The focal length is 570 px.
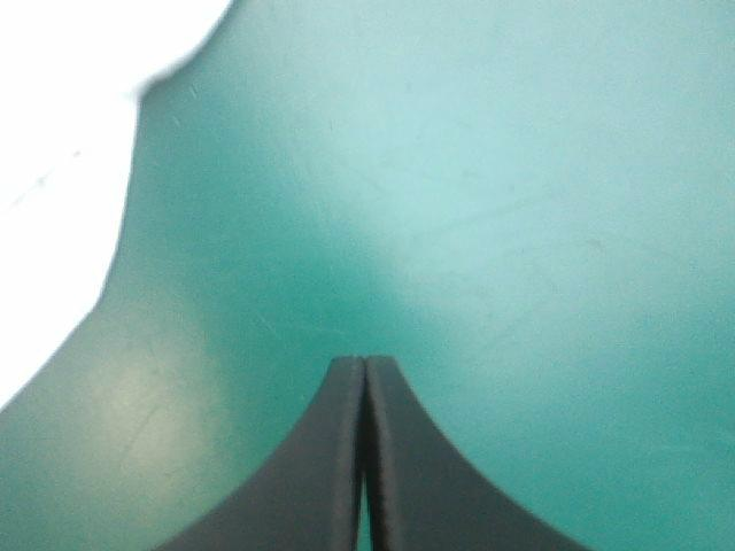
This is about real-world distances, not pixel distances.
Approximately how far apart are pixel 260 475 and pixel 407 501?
2.0 centimetres

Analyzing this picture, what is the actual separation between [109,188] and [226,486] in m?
0.129

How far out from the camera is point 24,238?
0.232m

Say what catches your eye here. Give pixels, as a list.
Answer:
- T-shirt [57,161]

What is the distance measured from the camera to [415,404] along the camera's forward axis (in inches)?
3.72

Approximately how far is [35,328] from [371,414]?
0.193 m

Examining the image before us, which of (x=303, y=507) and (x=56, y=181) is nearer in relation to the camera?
(x=303, y=507)

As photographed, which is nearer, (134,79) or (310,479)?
(310,479)

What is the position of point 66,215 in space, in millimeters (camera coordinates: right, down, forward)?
(-120, -13, 232)

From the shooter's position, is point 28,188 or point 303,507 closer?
point 303,507

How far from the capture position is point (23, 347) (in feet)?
0.764

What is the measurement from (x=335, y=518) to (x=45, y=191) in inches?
8.51

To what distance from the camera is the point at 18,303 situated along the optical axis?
0.763ft

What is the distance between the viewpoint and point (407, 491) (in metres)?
0.070

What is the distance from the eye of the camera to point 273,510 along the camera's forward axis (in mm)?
66

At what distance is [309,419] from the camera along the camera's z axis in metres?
0.090

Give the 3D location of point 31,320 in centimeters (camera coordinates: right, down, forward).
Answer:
(-13.4, 3.0, 23.3)

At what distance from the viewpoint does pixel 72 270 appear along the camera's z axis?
0.761ft
